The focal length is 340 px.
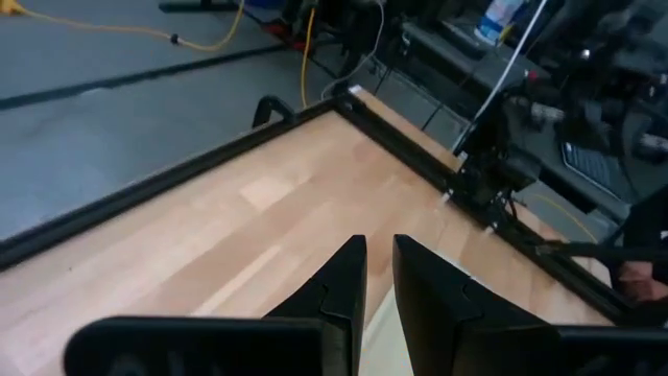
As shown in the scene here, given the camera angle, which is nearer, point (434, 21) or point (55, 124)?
point (434, 21)

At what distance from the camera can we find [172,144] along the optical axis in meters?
1.683

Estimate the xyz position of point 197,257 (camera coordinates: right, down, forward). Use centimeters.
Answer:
(-16.5, 7.8, 39.9)

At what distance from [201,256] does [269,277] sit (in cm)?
8.5

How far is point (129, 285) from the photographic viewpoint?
0.348 m

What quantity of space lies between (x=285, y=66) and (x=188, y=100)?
0.983m

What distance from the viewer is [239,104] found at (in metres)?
2.121

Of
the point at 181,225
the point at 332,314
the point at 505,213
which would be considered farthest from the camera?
the point at 505,213

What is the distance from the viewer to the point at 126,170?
4.859 ft

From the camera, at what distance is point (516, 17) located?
1.144 metres

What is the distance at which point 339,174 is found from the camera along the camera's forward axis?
61.3 cm

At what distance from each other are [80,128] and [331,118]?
1.412 meters

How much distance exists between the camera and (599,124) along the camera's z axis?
41.6cm

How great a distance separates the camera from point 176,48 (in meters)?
2.264

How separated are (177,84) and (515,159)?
199.5cm

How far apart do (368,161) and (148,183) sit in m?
0.399

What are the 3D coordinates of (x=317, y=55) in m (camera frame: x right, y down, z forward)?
(-0.172, -1.197, 2.979)

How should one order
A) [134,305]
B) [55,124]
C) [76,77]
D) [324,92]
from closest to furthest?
[134,305] < [55,124] < [76,77] < [324,92]

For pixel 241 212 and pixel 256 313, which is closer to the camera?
pixel 256 313

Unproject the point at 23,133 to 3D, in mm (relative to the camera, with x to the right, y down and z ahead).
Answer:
(-1311, -244, 1399)

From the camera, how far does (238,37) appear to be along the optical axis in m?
2.715

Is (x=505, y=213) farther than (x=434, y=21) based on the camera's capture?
No

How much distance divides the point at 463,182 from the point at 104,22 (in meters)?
2.495
